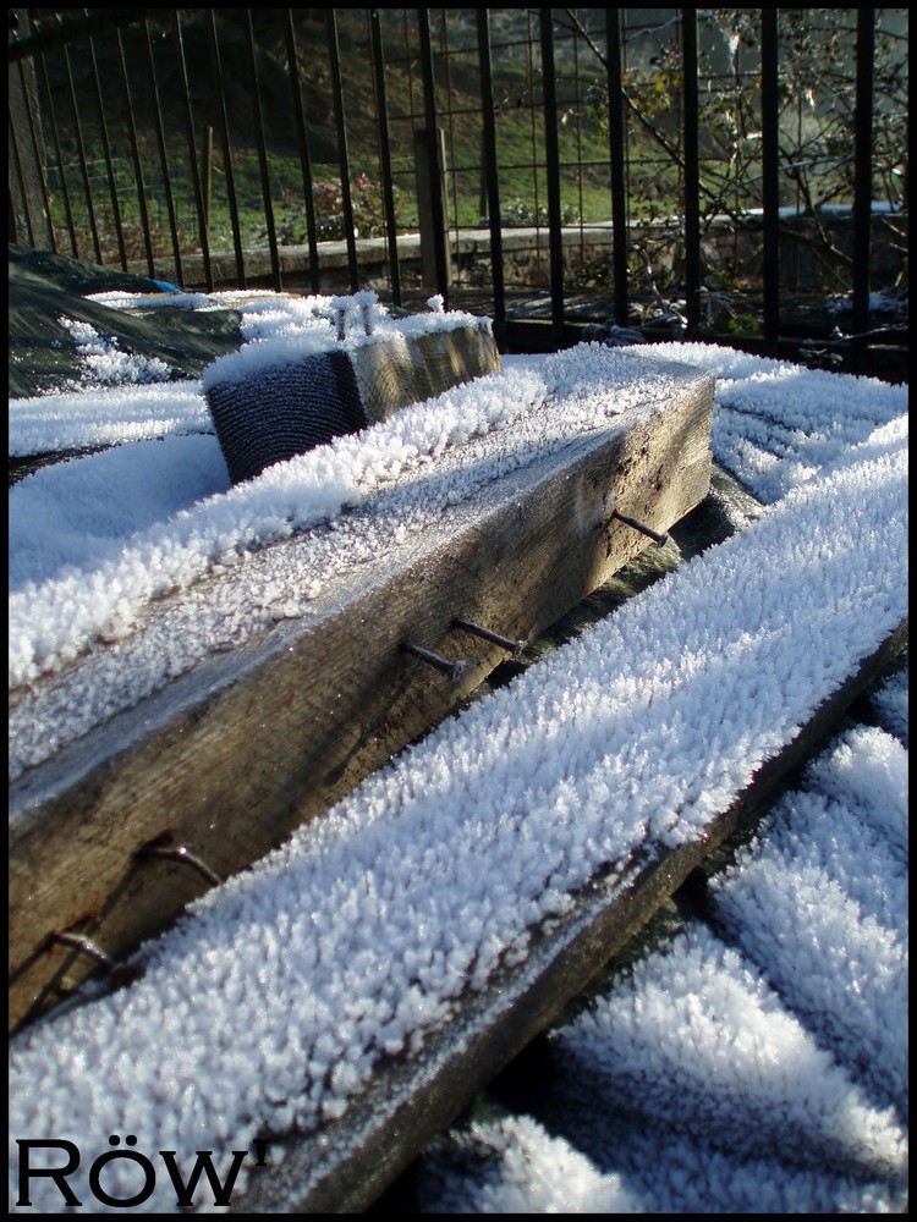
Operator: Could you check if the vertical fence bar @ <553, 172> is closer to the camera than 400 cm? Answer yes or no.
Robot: yes
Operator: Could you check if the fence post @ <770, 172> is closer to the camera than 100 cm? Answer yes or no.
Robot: no
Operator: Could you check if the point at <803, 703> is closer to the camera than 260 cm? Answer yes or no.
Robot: yes
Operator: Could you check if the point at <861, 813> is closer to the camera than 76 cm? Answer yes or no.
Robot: no
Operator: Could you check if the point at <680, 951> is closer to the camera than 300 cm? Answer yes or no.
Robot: yes
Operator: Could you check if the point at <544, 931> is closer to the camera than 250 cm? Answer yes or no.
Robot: yes
